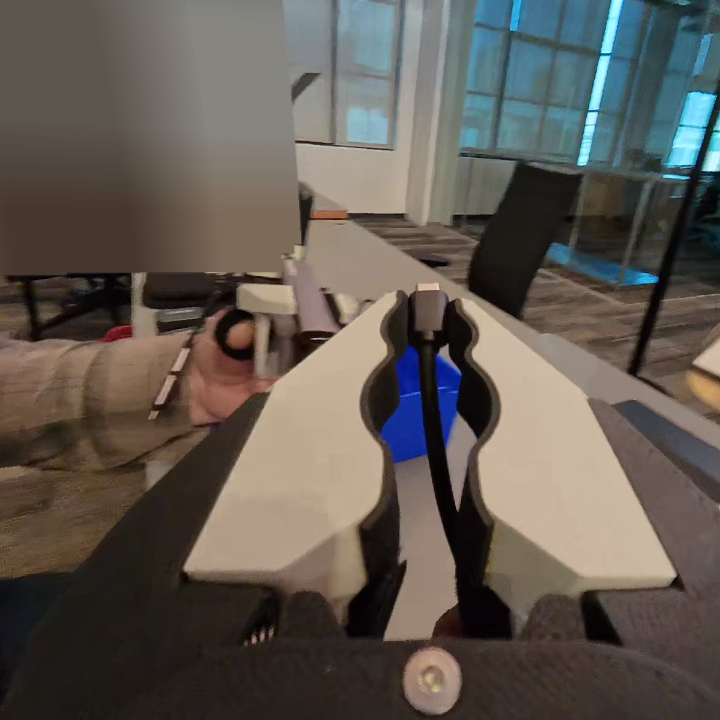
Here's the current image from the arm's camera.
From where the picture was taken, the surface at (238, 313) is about 33.0cm away.
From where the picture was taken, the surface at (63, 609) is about 6.6cm away.
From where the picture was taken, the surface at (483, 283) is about 153.8cm away.
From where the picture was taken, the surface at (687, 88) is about 420.5cm away.
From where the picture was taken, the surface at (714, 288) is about 389.2cm away.
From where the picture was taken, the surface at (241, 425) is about 9.1cm away.
